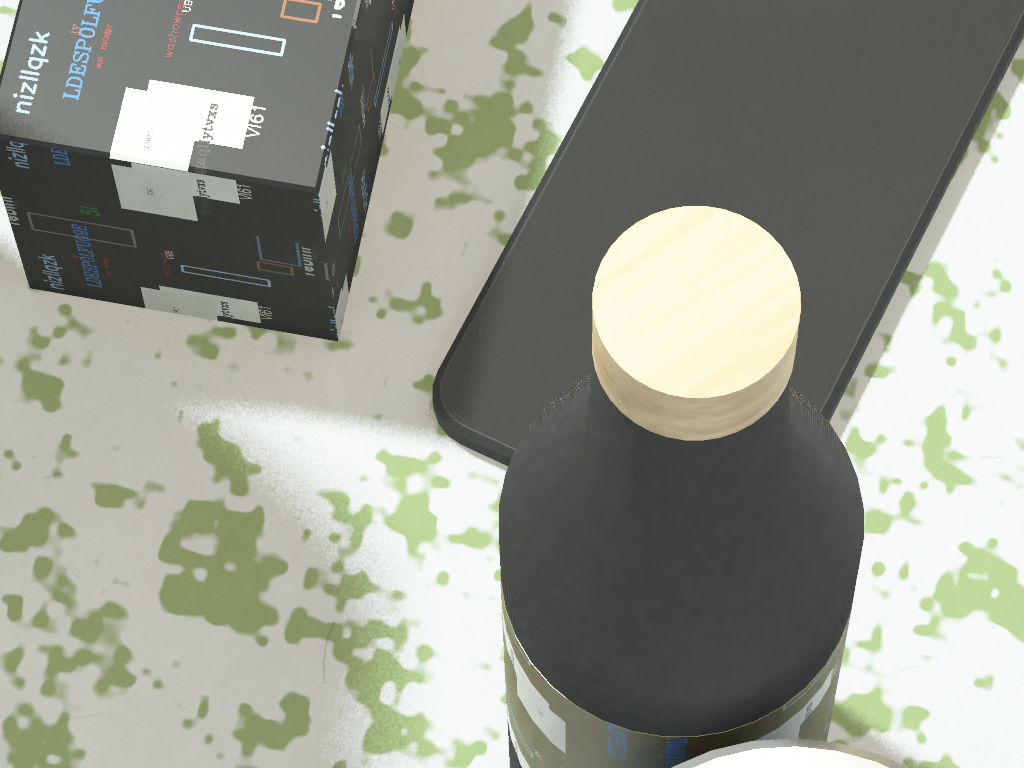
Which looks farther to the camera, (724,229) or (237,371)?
(237,371)

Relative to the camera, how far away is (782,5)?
2.897ft

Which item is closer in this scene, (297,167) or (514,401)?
(297,167)

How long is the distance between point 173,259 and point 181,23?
5.4cm

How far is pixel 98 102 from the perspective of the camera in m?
0.804

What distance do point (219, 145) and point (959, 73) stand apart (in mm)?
166

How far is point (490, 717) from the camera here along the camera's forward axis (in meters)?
0.836

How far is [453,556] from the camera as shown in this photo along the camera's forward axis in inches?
33.41

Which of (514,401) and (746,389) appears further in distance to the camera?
(514,401)

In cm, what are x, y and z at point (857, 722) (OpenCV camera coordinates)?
(6.7, 6.6, 83.5)

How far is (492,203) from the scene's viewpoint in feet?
2.876

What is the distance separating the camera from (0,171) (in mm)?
816

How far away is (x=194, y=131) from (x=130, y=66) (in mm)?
18

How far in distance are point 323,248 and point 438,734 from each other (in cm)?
9.7

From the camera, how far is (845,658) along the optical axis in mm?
840

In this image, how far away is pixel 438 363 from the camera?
2.834ft

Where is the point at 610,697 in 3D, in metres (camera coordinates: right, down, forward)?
(0.016, 0.051, 0.702)

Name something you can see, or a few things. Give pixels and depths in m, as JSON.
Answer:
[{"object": "bottle", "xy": [678, 517], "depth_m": 0.657}]
